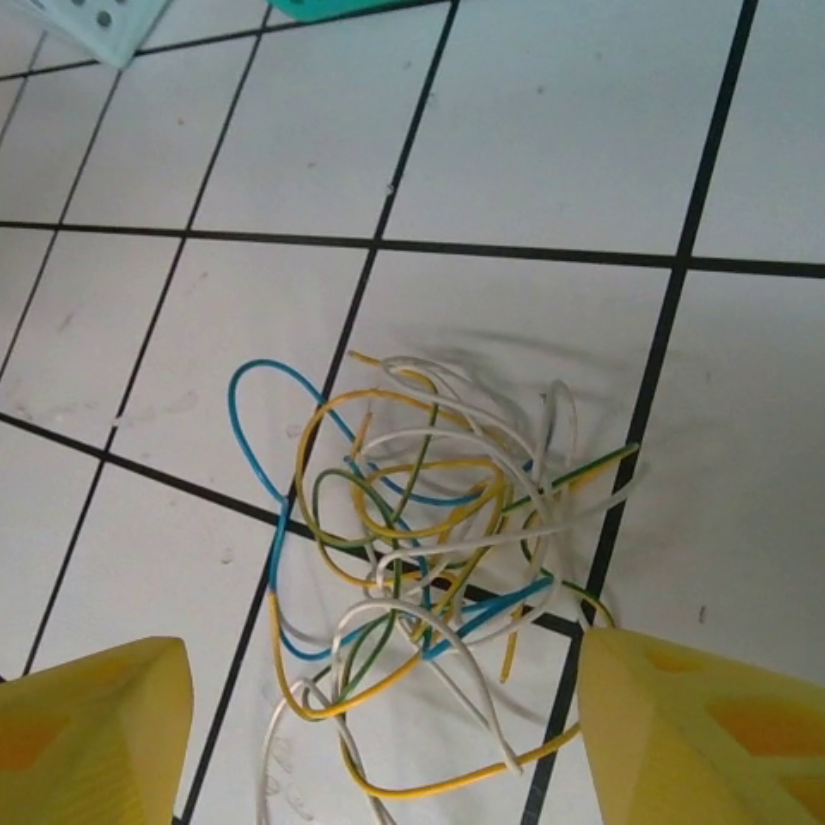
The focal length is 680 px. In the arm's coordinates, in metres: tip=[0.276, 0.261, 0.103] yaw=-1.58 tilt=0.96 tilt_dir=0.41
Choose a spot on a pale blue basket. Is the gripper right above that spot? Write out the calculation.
Pale blue basket: pixel (112, 30)
Where the gripper would land: (567, 676)
Gap right in the image ≈ -0.179 m
Gap up in the image ≈ 0.303 m
Image right, in the arm's axes = (cos(yaw), sin(yaw)) = (cos(-1.58), sin(-1.58)) = (-0.009, -1.000)
Image up, in the arm's axes = (-sin(yaw), cos(yaw)) = (1.000, -0.009)
Move = gap right × image right + gap up × image up = -0.179 × (-0.009, -1.000) + 0.303 × (1.000, -0.009) = (0.305, 0.176) m
New position = tip + move = (0.276, 0.261) + (0.305, 0.176) = (0.581, 0.437) m
Distance to move = √(0.305² + 0.176²) = 0.352 m
Lined up (within 0.02 m)? 0.352 ≥ 0.02, so no
